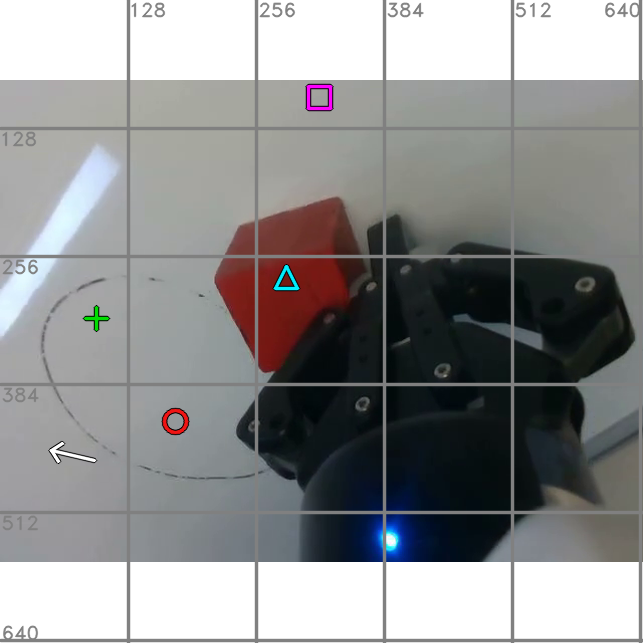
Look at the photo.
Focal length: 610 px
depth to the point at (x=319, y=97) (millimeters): 239
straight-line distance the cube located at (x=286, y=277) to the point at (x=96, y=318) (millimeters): 135
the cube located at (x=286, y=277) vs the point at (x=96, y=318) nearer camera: cube located at (x=286, y=277)
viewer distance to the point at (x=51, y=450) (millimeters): 376
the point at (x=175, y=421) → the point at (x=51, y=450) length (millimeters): 87
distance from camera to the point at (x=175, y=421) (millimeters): 351
